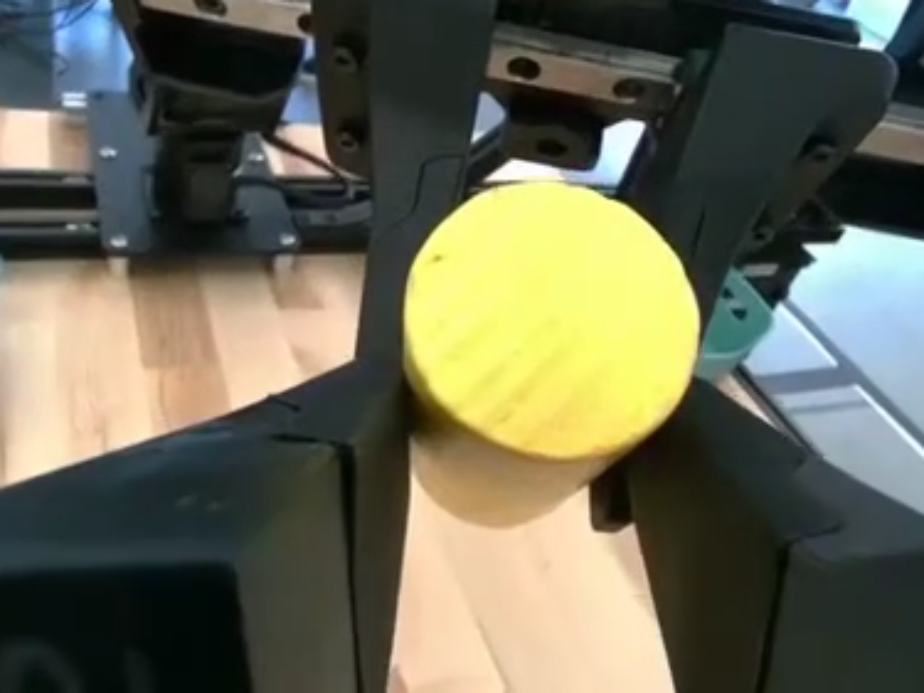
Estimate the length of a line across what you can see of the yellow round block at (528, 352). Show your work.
Actual span ~ 2.8 cm
Endpoints: (408, 363), (698, 337)
Span in pixels = sqrt((698 - 408)**2 + (363 - 337)**2) = 291 px
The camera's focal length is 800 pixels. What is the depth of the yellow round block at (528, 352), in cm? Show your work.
Distance = focal length * actual span / span in pixels = 800 * 2.8 / 291 = 7.7 cm
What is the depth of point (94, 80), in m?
2.187
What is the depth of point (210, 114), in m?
0.495
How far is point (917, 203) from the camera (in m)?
0.169
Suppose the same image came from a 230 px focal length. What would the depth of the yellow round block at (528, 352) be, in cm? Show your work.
Distance = focal length * actual span / span in pixels = 230 * 2.8 / 291 = 2.2 cm
